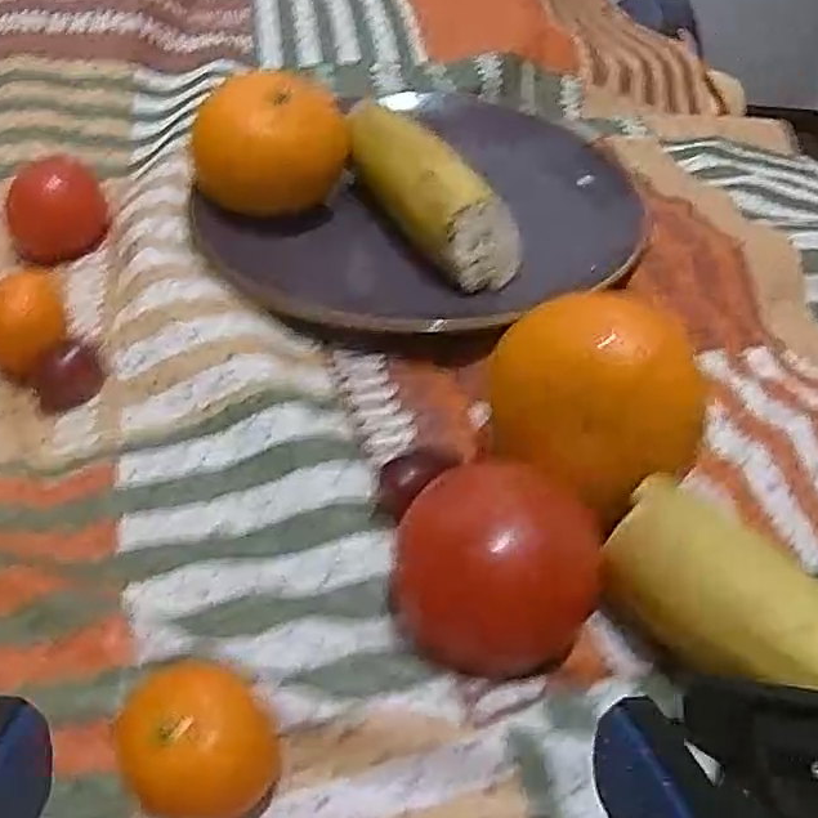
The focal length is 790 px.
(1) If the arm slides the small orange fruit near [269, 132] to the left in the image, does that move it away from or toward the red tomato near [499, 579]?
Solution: away from
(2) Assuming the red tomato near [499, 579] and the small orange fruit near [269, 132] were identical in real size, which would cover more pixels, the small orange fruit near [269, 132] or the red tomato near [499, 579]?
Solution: the red tomato
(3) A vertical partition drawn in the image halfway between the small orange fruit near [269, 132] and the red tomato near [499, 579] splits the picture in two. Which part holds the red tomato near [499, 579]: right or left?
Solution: right
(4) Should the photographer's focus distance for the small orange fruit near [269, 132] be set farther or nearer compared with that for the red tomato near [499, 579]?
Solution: farther
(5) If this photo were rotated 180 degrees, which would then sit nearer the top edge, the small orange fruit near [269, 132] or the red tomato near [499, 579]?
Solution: the red tomato
